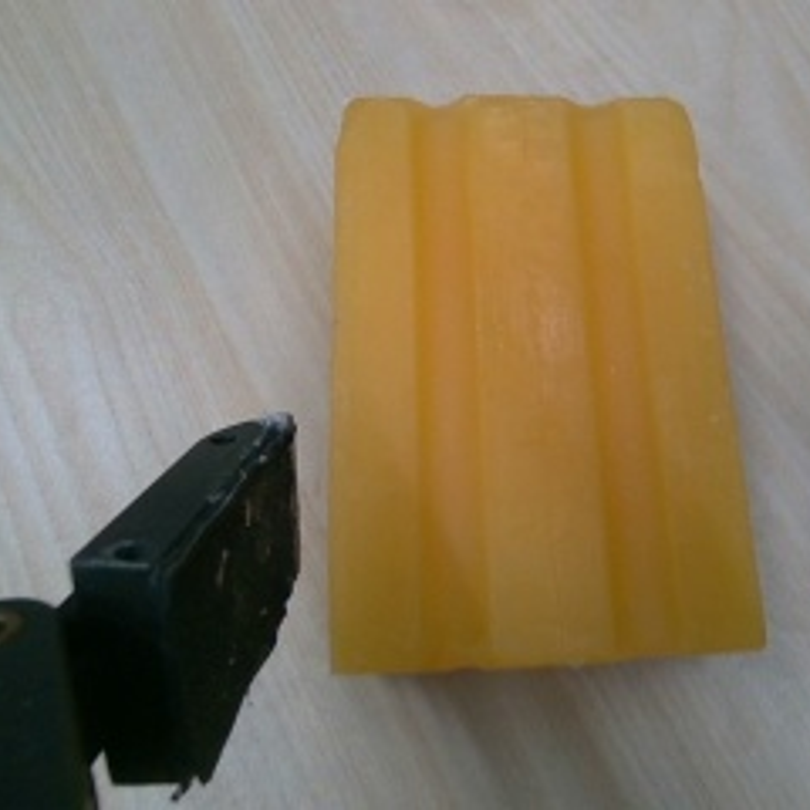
[request] Tell me how long the yellow-orange ridged soap bar at (541,383) is, end to end. In millimetres, please.
[reply] At full length, the yellow-orange ridged soap bar at (541,383) measures close to 106 millimetres.
[request] To grasp the yellow-orange ridged soap bar at (541,383), what opening width is needed in millimetres?
[reply] The yellow-orange ridged soap bar at (541,383) is approximately 70 millimetres in width.
